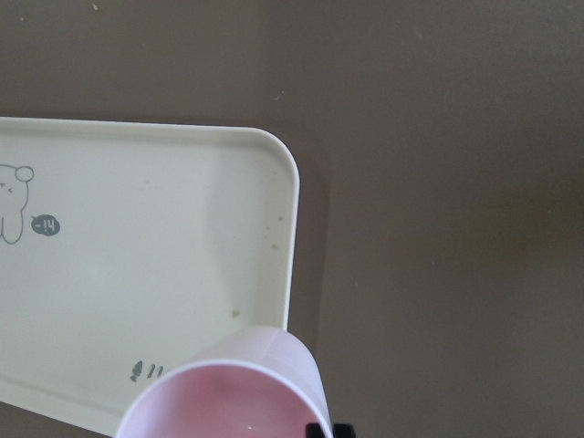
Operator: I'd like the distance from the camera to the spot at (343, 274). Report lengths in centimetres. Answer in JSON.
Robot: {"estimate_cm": 25.9}
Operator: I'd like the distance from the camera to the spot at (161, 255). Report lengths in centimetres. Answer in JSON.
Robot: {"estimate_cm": 29.5}
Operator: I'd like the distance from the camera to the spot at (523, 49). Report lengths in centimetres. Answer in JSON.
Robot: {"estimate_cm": 22.6}
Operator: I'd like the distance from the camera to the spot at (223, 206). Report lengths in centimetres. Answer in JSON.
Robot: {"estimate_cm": 28.0}
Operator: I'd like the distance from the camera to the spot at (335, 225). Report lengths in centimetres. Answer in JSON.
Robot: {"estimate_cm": 25.9}
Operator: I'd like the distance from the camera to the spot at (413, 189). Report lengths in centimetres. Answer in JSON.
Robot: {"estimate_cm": 24.5}
